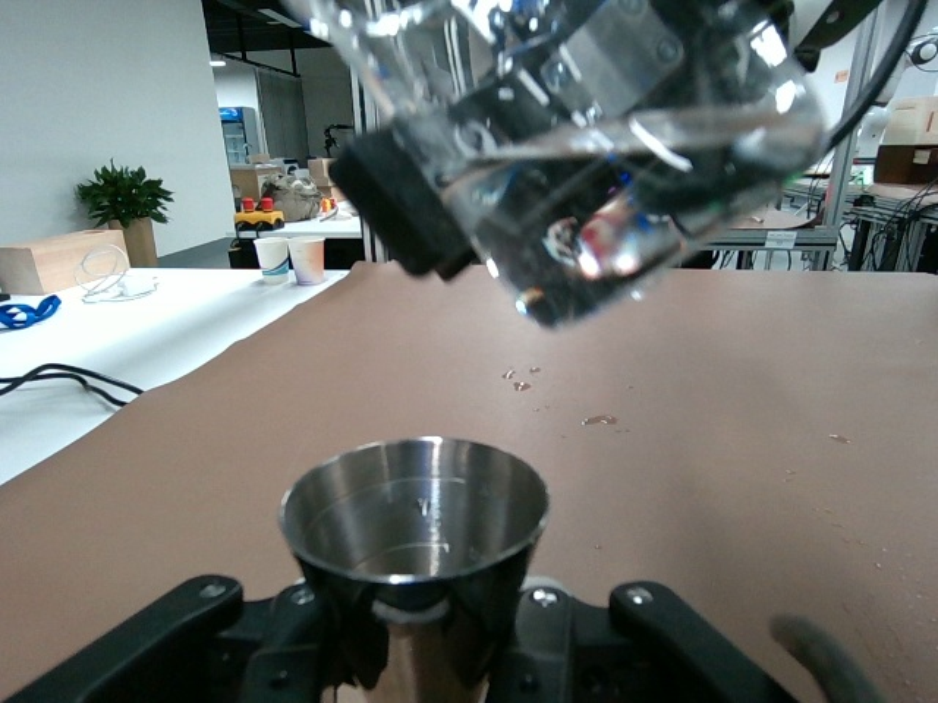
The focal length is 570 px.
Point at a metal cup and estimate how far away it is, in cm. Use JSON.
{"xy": [415, 533], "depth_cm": 14.0}
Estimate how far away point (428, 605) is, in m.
0.095
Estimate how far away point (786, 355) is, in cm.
67.7
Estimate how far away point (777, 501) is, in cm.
40.4
